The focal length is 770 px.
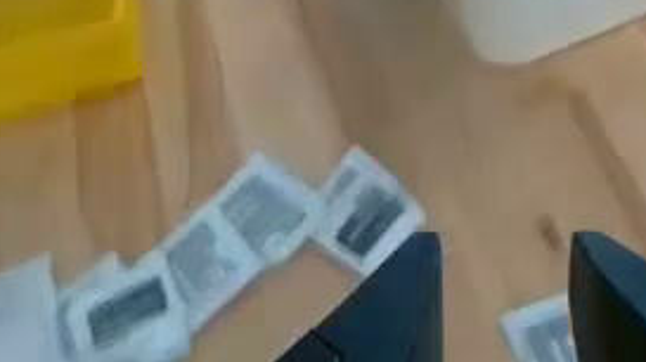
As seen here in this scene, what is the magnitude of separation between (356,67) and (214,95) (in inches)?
3.12

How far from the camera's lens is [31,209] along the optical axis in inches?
16.86

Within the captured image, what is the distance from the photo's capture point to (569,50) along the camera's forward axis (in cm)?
39.2

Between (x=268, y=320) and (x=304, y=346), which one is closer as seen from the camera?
(x=304, y=346)

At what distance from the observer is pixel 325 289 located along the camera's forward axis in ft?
1.19

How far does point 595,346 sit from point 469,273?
0.847 feet

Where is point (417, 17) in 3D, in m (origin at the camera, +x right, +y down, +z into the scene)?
(0.054, -0.092, 0.429)

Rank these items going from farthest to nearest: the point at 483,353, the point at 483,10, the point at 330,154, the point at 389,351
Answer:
1. the point at 330,154
2. the point at 483,10
3. the point at 483,353
4. the point at 389,351

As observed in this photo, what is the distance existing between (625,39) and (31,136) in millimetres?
328

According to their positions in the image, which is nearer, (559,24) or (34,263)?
(559,24)

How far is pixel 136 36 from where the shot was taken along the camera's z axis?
44.4cm

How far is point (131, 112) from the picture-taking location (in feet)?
1.46

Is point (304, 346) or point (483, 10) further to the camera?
point (483, 10)

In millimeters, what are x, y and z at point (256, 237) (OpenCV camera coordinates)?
(-30, 27, 382)

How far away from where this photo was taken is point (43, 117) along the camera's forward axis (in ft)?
1.51

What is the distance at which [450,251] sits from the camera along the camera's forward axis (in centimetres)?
35.4

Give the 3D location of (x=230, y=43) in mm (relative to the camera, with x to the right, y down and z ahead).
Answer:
(-51, -79, 453)

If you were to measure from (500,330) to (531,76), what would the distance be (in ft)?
0.45

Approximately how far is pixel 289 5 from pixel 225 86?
0.06 m

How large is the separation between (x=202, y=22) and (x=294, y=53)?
0.07 m

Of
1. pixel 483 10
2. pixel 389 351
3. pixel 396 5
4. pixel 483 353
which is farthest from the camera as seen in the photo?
pixel 396 5

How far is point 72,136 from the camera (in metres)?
0.45

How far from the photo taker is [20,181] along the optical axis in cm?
44.0
